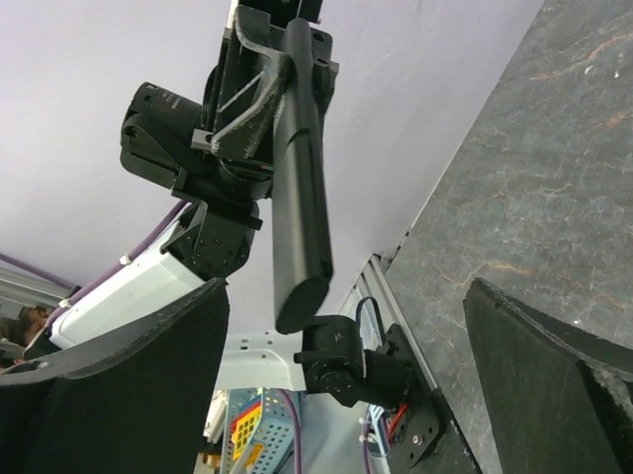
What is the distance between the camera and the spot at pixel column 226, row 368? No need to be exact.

48 centimetres.

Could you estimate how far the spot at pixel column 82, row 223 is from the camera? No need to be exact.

74 centimetres.

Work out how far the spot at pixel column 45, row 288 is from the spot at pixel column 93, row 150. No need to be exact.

26 centimetres.

